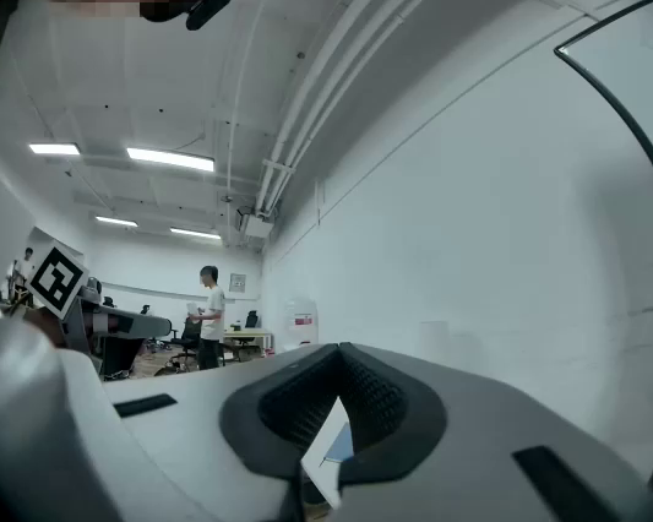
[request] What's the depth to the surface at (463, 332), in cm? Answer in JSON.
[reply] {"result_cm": 59.1}
